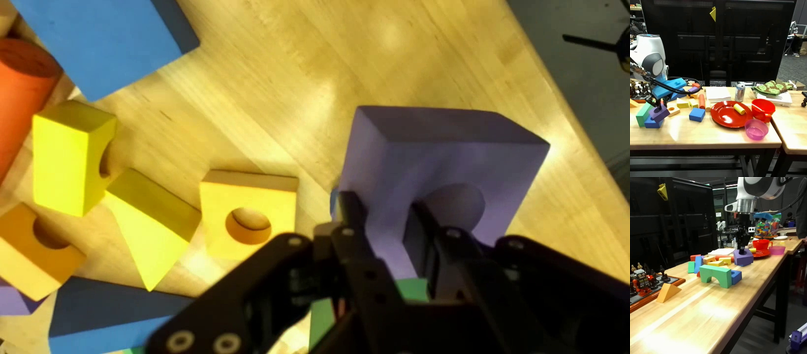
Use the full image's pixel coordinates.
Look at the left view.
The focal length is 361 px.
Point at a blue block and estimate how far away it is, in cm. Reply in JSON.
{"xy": [104, 44], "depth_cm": 21.8}
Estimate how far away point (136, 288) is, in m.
0.372
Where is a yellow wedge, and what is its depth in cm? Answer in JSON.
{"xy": [152, 236], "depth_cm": 28.9}
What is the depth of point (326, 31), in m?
0.246
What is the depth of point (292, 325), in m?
0.114
